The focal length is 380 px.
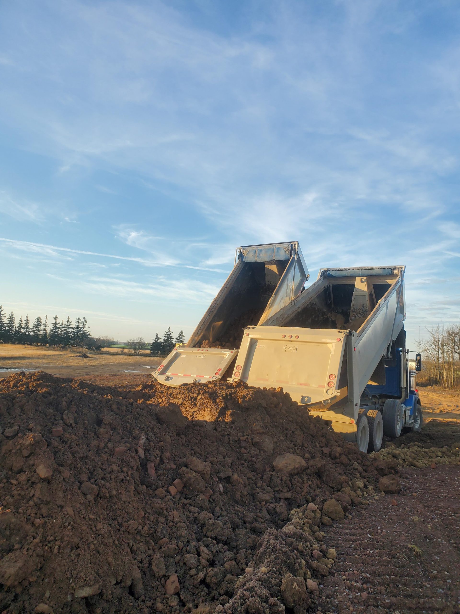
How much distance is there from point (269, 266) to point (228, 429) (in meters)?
4.84

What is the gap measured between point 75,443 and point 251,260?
19.7 ft

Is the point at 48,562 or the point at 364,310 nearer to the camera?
the point at 48,562

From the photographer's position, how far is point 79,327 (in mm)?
37312

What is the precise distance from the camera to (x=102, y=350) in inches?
1319

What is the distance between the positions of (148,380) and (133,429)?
10.6 metres

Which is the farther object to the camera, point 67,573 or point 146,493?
point 146,493

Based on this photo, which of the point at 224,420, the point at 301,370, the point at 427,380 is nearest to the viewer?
the point at 224,420

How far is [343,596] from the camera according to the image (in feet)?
8.30

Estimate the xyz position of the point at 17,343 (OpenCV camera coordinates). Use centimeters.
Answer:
(-1846, 313, 3344)

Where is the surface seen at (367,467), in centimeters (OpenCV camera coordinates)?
(178, 207, 496)

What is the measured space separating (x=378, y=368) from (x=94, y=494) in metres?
7.15

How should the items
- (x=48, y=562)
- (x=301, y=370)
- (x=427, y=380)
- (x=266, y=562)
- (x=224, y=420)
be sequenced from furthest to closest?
(x=427, y=380) → (x=301, y=370) → (x=224, y=420) → (x=266, y=562) → (x=48, y=562)

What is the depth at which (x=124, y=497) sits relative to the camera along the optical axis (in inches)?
114

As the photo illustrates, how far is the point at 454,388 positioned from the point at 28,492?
26914 millimetres

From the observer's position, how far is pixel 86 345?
3544 centimetres

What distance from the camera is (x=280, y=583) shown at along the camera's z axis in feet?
8.25

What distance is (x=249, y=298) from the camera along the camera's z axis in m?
8.87

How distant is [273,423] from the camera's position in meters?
4.92

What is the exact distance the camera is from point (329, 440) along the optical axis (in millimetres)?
5109

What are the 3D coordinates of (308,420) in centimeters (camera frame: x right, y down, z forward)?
(108, 154, 526)

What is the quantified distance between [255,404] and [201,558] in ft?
7.70

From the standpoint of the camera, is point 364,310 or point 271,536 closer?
point 271,536
